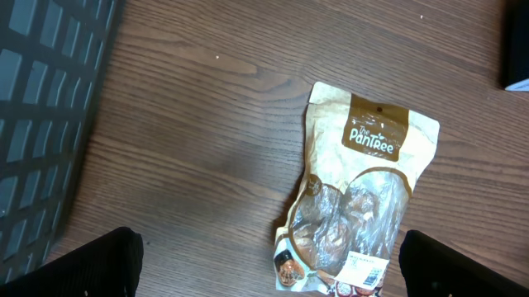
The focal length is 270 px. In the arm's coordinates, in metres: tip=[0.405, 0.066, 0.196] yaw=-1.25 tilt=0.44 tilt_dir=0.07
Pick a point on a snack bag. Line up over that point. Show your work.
Snack bag: at (372, 139)
Where the gripper would land: (242, 173)
Gap right in the image ~ 0.138 m
Gap up in the image ~ 0.039 m
Image right, in the arm's axes = (cos(yaw), sin(yaw)) = (cos(-1.25), sin(-1.25)) = (0.315, -0.949)
Image up, in the arm's axes = (-sin(yaw), cos(yaw)) = (0.949, 0.315)
Move = gap right * image right + gap up * image up = 0.138 * (0.315, -0.949) + 0.039 * (0.949, 0.315) = (0.080, -0.119) m
Target = tip + move = (0.405, 0.066) + (0.080, -0.119) = (0.485, -0.053) m
Length of the move = sqrt(0.080**2 + (-0.119)**2) = 0.143 m
Lined up already (within 0.02 m)? 0.143 >= 0.02, so no
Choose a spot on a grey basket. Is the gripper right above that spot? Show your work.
Grey basket: at (58, 32)
Where the gripper would land: (242, 173)
Gap right in the image ~ -0.124 m
Gap up in the image ~ 0.106 m
Image right, in the arm's axes = (cos(yaw), sin(yaw)) = (cos(-1.25), sin(-1.25)) = (0.315, -0.949)
Image up, in the arm's axes = (-sin(yaw), cos(yaw)) = (0.949, 0.315)
Move = gap right * image right + gap up * image up = -0.124 * (0.315, -0.949) + 0.106 * (0.949, 0.315) = (0.062, 0.151) m
Target = tip + move = (0.405, 0.066) + (0.062, 0.151) = (0.467, 0.217) m
Length of the move = sqrt(0.062**2 + 0.151**2) = 0.163 m
Lined up (within 0.02 m)? 0.163 >= 0.02, so no
